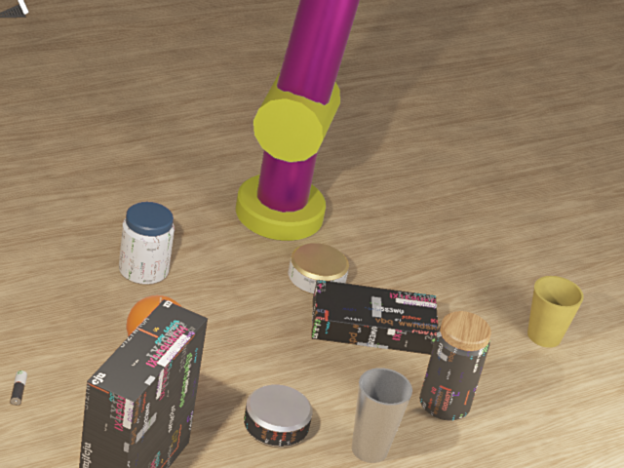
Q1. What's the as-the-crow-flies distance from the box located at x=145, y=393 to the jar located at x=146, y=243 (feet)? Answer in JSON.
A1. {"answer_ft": 1.5}

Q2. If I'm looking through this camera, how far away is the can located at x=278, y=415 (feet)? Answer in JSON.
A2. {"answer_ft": 6.1}

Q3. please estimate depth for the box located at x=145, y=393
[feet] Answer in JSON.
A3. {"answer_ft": 5.3}

